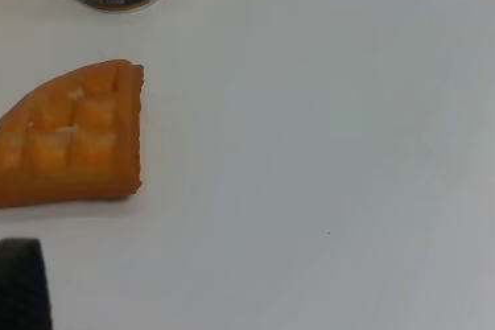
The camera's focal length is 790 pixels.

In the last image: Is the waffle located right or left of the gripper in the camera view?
Left
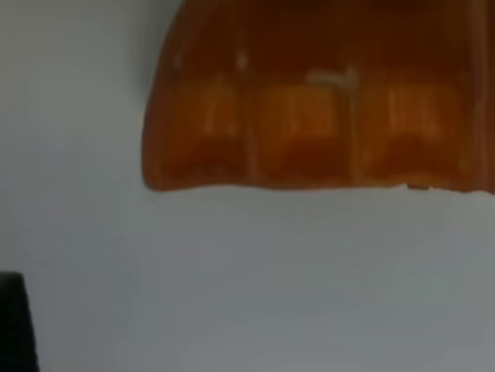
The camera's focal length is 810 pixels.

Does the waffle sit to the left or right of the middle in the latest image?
Right
